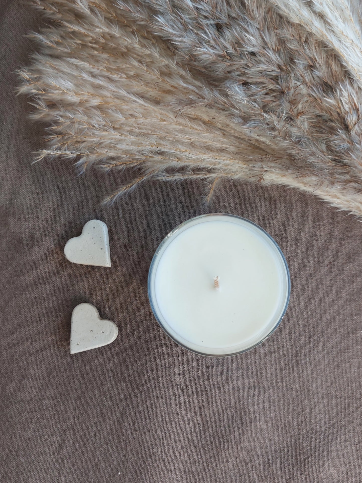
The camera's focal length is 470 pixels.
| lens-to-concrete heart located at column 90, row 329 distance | 29.5 centimeters |
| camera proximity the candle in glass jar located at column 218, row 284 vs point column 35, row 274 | The candle in glass jar located at column 218, row 284 |
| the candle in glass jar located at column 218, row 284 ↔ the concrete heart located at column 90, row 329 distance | 9.7 centimeters |
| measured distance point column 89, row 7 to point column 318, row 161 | 15.7 centimeters |
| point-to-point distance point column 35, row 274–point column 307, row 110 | 19.5 centimeters |
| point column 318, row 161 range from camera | 26.9 centimeters |
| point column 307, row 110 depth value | 26.6 centimeters |
